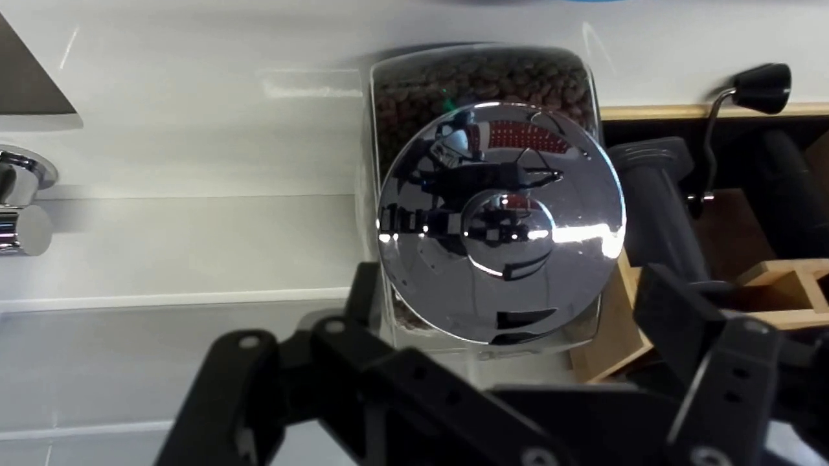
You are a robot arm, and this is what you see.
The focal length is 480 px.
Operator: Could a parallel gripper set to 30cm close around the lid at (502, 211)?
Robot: Yes
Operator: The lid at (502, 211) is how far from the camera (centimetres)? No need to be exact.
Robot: 23
